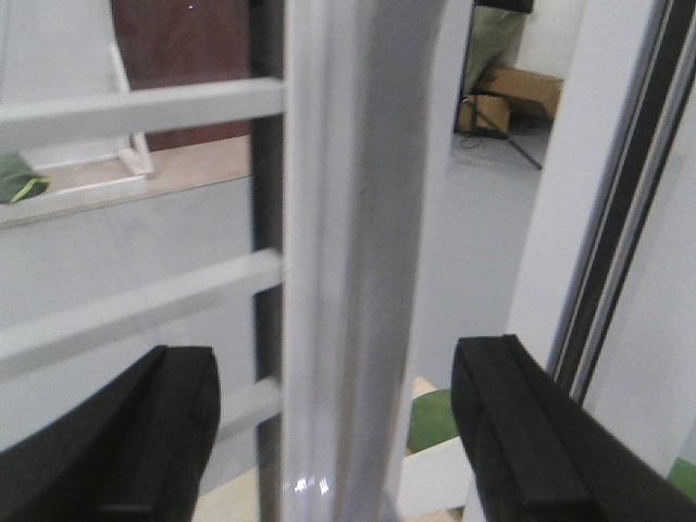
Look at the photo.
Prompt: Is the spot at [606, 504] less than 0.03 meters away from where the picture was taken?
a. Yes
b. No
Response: b

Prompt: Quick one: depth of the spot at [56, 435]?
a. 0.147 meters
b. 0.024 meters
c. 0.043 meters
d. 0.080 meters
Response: d

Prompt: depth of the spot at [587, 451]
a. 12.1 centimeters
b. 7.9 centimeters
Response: b

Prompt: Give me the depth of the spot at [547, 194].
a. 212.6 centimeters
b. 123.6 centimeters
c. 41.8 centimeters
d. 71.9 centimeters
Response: c

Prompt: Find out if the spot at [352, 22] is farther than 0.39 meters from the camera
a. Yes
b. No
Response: b

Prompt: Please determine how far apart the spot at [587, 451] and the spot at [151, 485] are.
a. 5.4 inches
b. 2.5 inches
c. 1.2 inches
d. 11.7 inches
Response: b

